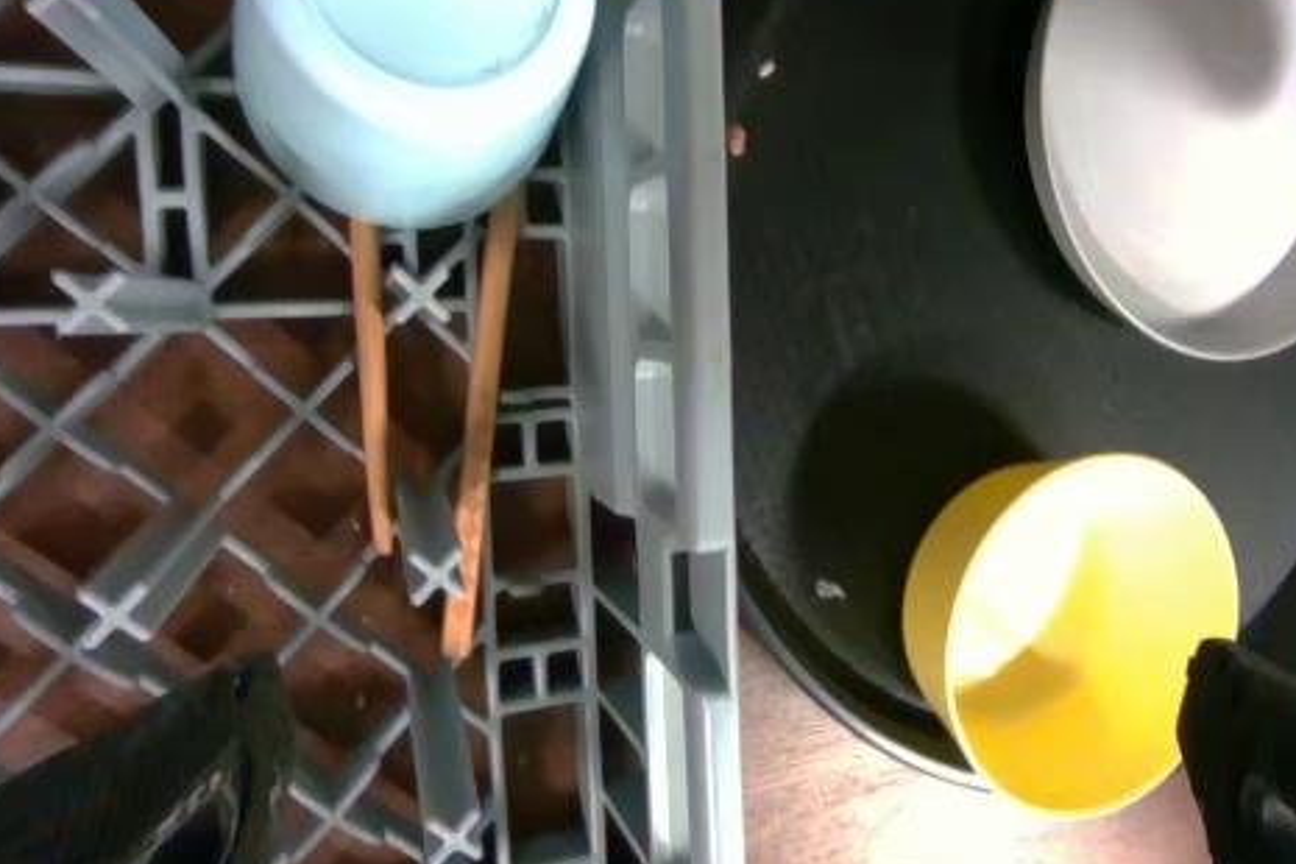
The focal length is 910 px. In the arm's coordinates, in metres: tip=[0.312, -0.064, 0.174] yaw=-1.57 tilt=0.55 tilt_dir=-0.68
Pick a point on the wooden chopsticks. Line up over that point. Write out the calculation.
Wooden chopsticks: at (480, 408)
Spot straight below the gripper: (521, 469)
Gap right in the picture ≈ -0.012 m
Gap up in the picture ≈ 0.018 m
Picture right, in the arm's axes = (cos(yaw), sin(yaw)) = (cos(-1.57), sin(-1.57)) = (0.001, -1.000)
Picture up, in the arm's axes = (-sin(yaw), cos(yaw)) = (1.000, 0.001)
Move = gap right × picture right + gap up × picture up = -0.012 × (0.001, -1.000) + 0.018 × (1.000, 0.001) = (0.018, 0.012) m
New position = tip + move = (0.312, -0.064) + (0.018, 0.012) = (0.330, -0.052) m
Distance to move = √(0.018² + 0.012²) = 0.022 m
Lined up to begin with (within 0.02 m)? 0.022 ≥ 0.02, so no
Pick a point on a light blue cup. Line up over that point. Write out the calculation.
Light blue cup: at (416, 26)
Spot straight below the gripper: (521, 469)
Gap right in the picture ≈ -0.030 m
Gap up in the picture ≈ 0.089 m
Picture right, in the arm's axes = (cos(yaw), sin(yaw)) = (cos(-1.57), sin(-1.57)) = (0.001, -1.000)
Picture up, in the arm's axes = (-sin(yaw), cos(yaw)) = (1.000, 0.001)
Move = gap right × picture right + gap up × picture up = -0.030 × (0.001, -1.000) + 0.089 × (1.000, 0.001) = (0.089, 0.030) m
New position = tip + move = (0.312, -0.064) + (0.089, 0.030) = (0.401, -0.034) m
Distance to move = √(0.089² + 0.030²) = 0.094 m
Lined up to begin with (within 0.02 m)? 0.094 ≥ 0.02, so no
